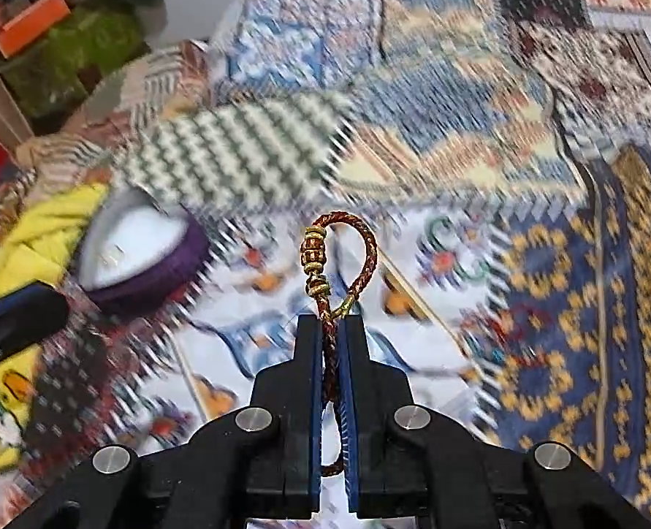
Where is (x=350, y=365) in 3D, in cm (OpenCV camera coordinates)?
(0.5, 2.2, 9.8)

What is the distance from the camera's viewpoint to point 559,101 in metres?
0.380

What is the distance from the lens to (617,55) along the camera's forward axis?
0.462 meters

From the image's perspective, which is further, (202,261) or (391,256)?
(202,261)

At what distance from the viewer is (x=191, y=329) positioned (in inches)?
11.11

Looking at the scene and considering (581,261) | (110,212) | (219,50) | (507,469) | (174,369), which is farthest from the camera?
(219,50)

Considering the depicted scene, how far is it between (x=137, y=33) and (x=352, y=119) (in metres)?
1.646

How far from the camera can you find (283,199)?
0.323 metres

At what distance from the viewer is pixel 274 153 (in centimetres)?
34.1

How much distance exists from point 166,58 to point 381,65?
0.689 meters

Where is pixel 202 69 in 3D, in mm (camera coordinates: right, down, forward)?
(-288, -451, 958)

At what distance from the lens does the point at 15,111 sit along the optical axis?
1417 mm

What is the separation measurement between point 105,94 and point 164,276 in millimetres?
977

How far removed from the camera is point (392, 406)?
88 mm

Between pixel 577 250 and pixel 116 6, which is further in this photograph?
pixel 116 6

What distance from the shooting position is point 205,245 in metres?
0.330

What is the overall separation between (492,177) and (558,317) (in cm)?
10.1

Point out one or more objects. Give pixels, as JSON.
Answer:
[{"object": "braided red-and-gold bracelet", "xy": [338, 264]}]
